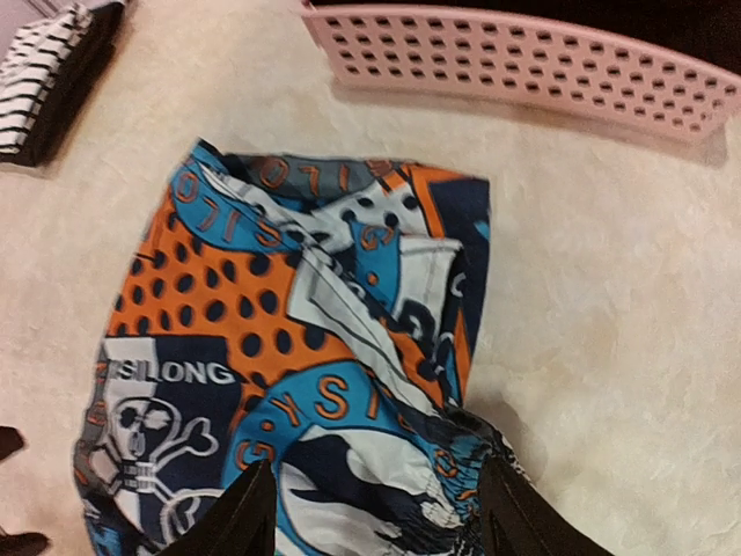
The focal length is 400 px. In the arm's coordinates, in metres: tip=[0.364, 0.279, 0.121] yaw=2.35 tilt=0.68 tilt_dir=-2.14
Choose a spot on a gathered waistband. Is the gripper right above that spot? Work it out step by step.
Gathered waistband: at (381, 462)
Going straight down, the gripper lands at: (407, 431)
Error right in the picture ~ -0.013 m
Error up in the picture ~ -0.016 m
Picture right, in the arm's axes = (cos(yaw), sin(yaw)) = (cos(2.35), sin(2.35)) = (-0.703, 0.711)
Picture up, in the arm's axes = (-sin(yaw), cos(yaw)) = (-0.711, -0.703)
Move = error right * picture right + error up * picture up = -0.013 * (-0.703, 0.711) + (-0.016) * (-0.711, -0.703) = (0.021, 0.002) m
Target = tip + move = (0.364, 0.279) + (0.021, 0.002) = (0.385, 0.281) m
Distance to move = sqrt(0.021**2 + 0.002**2) = 0.021 m
Lined up (within 0.02 m)? 0.021 >= 0.02, so no
